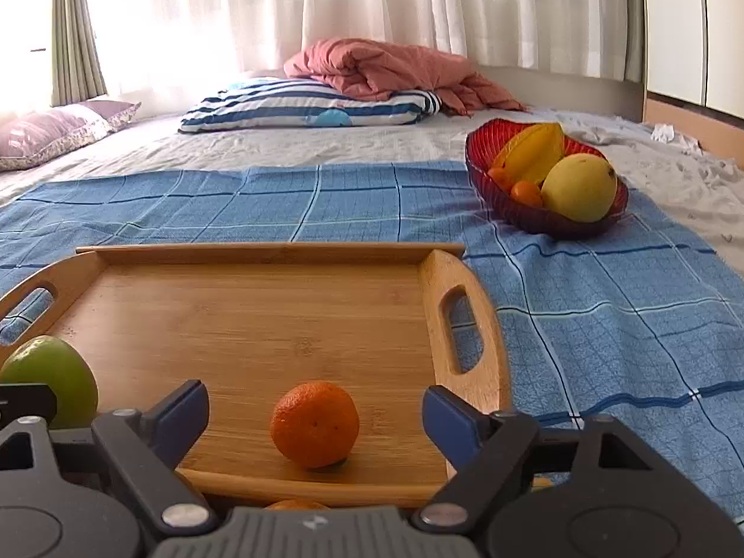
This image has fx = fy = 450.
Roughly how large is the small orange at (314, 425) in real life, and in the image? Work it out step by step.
Physical size ≈ 4.1 cm
Opposite edges: (302, 383), (327, 467)
Apparent size = √((327 − 302)² + (467 − 383)²) = 88 px
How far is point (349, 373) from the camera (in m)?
0.26
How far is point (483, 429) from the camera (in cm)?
9.2
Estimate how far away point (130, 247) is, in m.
0.41
